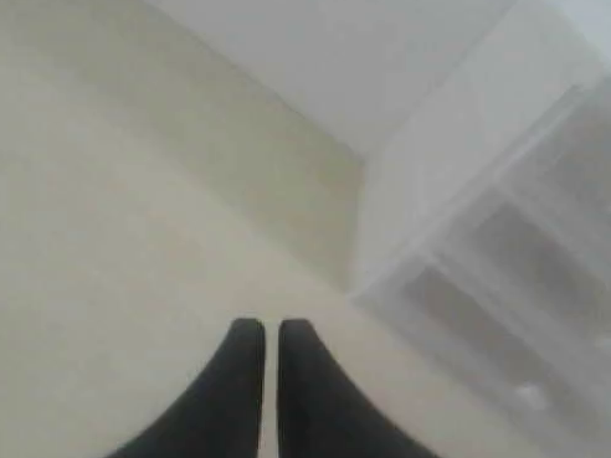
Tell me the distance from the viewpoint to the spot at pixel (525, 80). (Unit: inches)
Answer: 18.2in
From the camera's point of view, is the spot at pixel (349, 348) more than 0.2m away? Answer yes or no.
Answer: yes
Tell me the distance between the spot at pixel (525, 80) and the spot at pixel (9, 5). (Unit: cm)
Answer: 40.1cm
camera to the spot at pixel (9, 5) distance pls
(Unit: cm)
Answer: 47.4cm
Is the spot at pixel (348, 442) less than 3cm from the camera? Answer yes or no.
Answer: no
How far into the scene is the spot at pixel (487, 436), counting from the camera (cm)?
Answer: 49.9cm
